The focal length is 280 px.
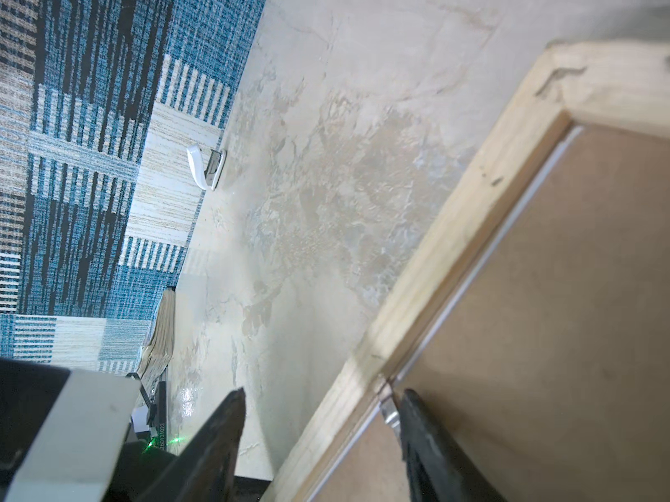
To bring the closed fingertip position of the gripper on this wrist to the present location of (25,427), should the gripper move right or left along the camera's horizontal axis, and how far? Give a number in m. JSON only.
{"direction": "left", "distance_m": 0.076}

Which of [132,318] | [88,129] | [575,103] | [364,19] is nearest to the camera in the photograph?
[575,103]

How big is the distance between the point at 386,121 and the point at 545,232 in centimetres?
10.0

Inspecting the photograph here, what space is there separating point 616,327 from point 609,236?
0.02 m

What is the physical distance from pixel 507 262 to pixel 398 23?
141 millimetres

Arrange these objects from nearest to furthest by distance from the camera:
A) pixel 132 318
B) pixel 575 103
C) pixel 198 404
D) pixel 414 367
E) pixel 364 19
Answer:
1. pixel 575 103
2. pixel 414 367
3. pixel 364 19
4. pixel 198 404
5. pixel 132 318

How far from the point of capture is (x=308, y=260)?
18.9cm

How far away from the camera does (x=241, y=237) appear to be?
0.977 feet

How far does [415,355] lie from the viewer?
3.98 inches

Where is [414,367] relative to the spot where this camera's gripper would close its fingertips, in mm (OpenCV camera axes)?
(33, -11, 6)

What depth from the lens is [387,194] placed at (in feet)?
0.47

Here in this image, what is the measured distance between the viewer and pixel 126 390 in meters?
0.09

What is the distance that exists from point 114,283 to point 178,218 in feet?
0.64

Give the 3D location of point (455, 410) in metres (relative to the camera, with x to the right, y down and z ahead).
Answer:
(0.036, 0.045, 0.088)

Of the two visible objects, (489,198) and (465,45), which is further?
(465,45)

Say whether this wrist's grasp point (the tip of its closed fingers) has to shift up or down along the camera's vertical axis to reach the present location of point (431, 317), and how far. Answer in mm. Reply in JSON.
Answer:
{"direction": "up", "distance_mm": 29}

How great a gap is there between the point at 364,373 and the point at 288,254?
0.393 ft

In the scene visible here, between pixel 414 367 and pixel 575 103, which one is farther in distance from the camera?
pixel 414 367

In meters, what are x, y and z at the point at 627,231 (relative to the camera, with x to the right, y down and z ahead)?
(0.063, -0.004, 0.065)

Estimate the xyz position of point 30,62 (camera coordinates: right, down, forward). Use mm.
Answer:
(-423, -245, 370)

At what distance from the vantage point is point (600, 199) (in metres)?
0.07

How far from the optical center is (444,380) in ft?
0.30

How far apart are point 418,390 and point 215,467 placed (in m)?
0.07

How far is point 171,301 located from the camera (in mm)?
536

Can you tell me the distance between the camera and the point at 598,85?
0.215 feet

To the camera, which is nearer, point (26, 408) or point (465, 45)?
point (26, 408)

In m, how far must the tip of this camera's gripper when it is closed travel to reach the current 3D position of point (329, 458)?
0.05
